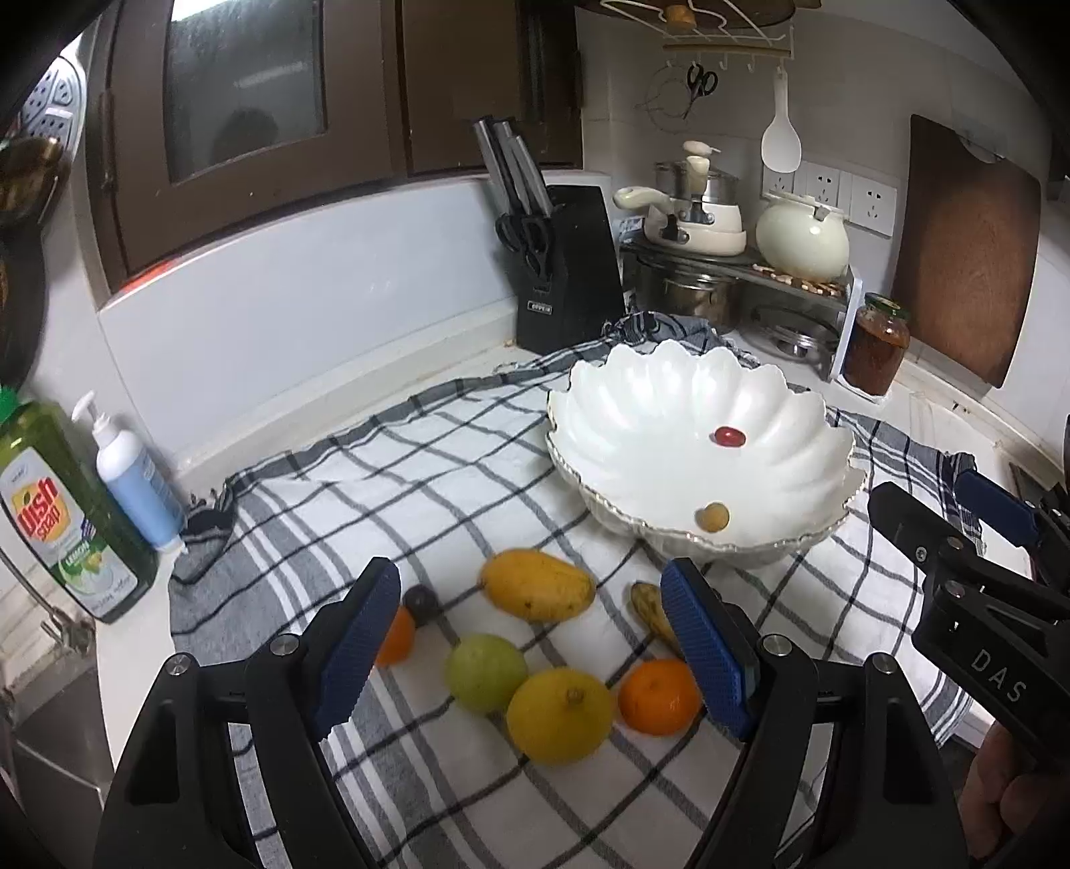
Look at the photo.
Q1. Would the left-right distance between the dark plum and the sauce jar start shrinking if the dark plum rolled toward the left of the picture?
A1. no

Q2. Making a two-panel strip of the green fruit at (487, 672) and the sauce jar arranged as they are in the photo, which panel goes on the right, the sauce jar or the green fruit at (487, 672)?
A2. the sauce jar

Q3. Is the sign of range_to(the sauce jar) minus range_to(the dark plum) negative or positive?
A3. positive

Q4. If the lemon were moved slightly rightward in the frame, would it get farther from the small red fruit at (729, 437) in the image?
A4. no

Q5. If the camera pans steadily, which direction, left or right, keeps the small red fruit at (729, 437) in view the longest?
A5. right

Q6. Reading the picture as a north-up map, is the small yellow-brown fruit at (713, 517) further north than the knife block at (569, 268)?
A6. no

